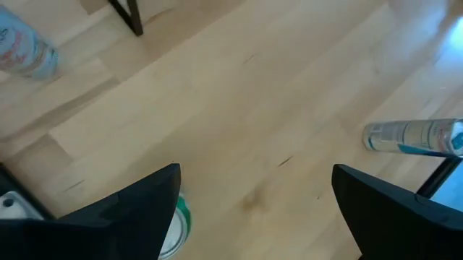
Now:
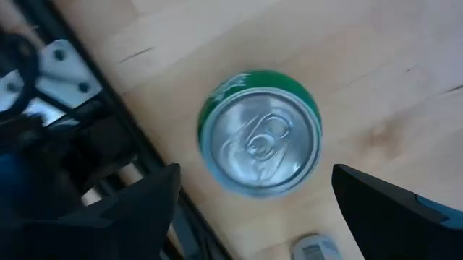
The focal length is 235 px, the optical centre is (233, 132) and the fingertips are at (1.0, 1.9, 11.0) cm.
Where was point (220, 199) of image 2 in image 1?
out of view
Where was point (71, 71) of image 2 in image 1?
[13, 212]
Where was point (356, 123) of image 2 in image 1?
[235, 197]
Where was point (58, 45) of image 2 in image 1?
[7, 196]
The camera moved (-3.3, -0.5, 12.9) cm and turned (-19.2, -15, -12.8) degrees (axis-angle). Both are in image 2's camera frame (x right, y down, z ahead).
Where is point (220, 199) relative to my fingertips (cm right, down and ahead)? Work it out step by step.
Match in image 1: out of view, so can't triangulate
Estimated depth ≈ 27.0 cm
Right of the camera = (x − centre x) × depth / focal length = (220 − 233) × 27.0 / 235 = -1.5 cm
Down from the camera = (y − centre y) × depth / focal length = (199 − 132) × 27.0 / 235 = 7.7 cm
Offset = (right, down, depth) − fingertips = (-1.5, 7.7, 27.0) − (1.0, 1.9, 11.0) = (-2.5, 5.8, 16.0) cm
If I closed now, would that point be between the fingertips? no
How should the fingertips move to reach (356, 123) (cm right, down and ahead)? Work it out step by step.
Match in image 1: (235, 197)
Lens distortion: small
Corrected for the turn = (235, 197) rotated by (19.2, 15, 12.8) degrees = (291, 123)
Disparity in x = 291 − 356 = -65 px
Pixels from centre = 291 − 233 = 58 px
Depth = (focal length × move right − pixels from centre × move ahead) / disparity = (235 × (-3.3) − 58 × 12.9) / (-65) = (-775.5 − 748.2) / (-65) = -1523.7 / (-65) = 23.4 cm
Right of the camera = (x − centre x) × depth / focal length = (356 − 233) × 23.4 / 235 = 12.2 cm
Down from the camera = (y − centre y) × depth / focal length = (123 − 132) × 23.4 / 235 = -0.9 cm
Offset = (right, down, depth) − fingertips = (12.2, -0.9, 23.4) − (1.0, 1.9, 11.0) = (11.2, -2.8, 12.4) cm
If I closed now, would that point be between the fingertips? no
